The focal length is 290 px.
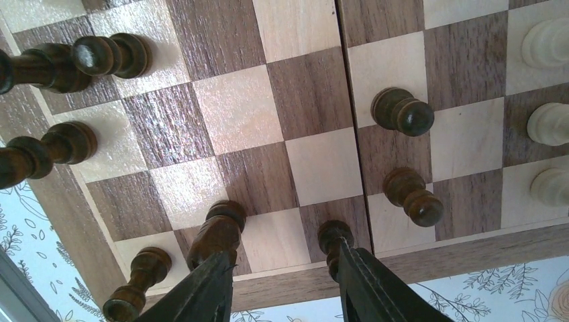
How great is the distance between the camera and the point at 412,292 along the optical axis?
63mm

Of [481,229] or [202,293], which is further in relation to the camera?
[481,229]

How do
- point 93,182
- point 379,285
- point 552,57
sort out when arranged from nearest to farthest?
point 379,285
point 552,57
point 93,182

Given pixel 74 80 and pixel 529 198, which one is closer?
pixel 74 80

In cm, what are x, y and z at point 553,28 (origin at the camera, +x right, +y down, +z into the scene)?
(9.1, -4.6, 9.7)

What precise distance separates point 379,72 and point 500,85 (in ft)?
0.156

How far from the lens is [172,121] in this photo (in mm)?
116

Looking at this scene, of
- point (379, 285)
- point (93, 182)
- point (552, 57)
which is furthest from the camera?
point (93, 182)

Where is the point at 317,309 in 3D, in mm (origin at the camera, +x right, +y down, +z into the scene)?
(20, 92, 180)

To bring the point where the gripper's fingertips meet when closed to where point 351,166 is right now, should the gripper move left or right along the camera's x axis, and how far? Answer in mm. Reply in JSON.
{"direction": "right", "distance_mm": 26}

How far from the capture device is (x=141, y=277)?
0.123 metres

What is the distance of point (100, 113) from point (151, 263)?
0.068m

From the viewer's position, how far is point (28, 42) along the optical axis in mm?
107

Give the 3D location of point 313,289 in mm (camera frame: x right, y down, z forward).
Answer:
(14, 63, 143)

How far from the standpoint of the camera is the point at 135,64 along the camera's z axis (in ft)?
0.328

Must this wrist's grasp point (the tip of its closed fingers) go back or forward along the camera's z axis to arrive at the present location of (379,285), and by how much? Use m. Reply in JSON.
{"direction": "back", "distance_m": 0.028}

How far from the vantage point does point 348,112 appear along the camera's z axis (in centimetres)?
11.3

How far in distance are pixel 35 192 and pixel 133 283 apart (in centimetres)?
6.1

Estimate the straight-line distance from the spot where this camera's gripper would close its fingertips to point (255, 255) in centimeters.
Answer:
4.6

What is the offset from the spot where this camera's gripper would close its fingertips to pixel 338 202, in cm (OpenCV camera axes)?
(2.1, -1.7, 3.1)

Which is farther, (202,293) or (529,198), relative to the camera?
(529,198)

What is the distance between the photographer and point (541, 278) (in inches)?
6.75

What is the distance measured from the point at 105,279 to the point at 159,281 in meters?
0.034

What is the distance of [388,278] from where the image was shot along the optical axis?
70 mm

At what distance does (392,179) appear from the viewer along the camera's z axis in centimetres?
11.7

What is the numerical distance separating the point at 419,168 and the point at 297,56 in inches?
2.70
